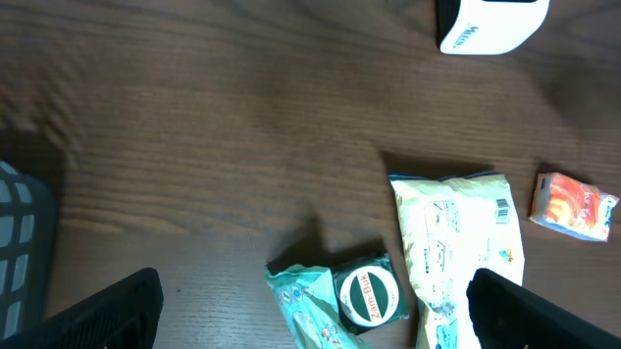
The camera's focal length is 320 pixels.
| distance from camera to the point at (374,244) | 12.7 in |
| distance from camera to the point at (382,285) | 11.7 in |
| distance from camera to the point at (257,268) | 12.2 in |
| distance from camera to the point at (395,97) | 13.3 in |
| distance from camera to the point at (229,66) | 12.7 in |
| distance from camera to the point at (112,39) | 12.4 in |
